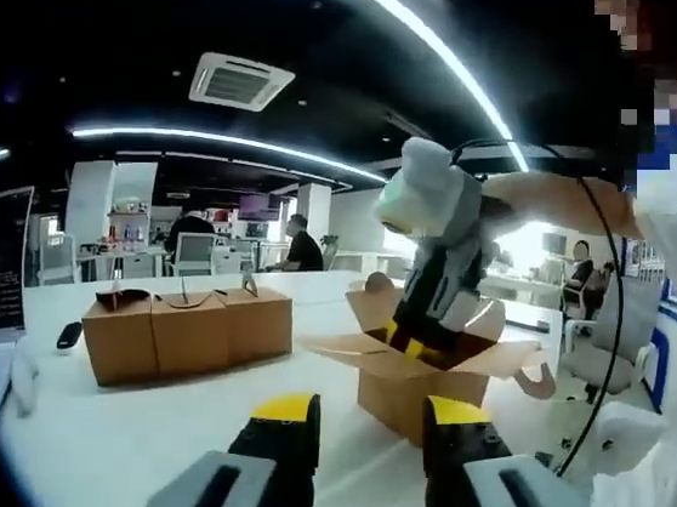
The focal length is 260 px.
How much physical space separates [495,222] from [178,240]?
2.720 m

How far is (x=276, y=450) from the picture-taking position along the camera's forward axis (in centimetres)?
6.2

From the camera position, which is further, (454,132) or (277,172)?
(277,172)

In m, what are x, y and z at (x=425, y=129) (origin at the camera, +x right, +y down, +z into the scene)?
(1.252, -1.920, 3.406)

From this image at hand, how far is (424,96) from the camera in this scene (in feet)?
8.405

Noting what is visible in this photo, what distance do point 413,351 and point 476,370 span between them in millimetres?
63

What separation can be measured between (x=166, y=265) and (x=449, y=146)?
4.534m

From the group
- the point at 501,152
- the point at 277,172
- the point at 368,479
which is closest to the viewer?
the point at 368,479

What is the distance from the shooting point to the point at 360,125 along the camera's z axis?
3.535 meters

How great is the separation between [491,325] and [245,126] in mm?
4169

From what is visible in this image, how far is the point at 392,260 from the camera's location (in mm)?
4747

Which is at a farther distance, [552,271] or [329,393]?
[552,271]

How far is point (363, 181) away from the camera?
5.608 metres

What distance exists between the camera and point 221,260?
9.929 feet

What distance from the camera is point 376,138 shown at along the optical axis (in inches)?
156.43

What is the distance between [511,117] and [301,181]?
4674 millimetres

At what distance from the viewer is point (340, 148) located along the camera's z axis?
14.630 ft

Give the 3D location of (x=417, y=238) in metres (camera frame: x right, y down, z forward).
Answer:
(0.067, -0.014, 0.210)

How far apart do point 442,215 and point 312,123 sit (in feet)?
12.715

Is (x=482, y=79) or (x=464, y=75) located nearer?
(x=464, y=75)

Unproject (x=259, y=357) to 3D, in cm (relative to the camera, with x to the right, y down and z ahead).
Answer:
(-11.3, 14.0, 32.3)

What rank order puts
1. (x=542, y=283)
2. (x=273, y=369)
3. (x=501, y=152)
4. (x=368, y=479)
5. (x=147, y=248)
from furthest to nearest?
(x=501, y=152), (x=147, y=248), (x=542, y=283), (x=273, y=369), (x=368, y=479)

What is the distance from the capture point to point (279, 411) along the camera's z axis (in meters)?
0.085
